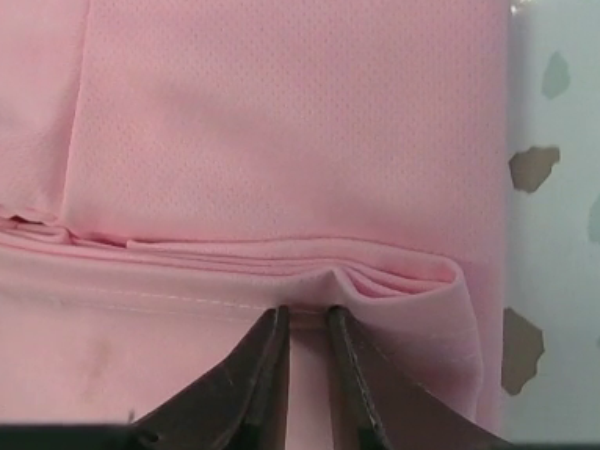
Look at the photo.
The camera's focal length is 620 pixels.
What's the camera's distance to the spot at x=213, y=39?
138 millimetres
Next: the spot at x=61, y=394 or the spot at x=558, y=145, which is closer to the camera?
The spot at x=558, y=145
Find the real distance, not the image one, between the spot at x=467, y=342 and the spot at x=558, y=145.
45 millimetres
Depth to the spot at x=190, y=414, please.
82 millimetres
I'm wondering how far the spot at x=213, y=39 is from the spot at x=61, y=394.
113 millimetres
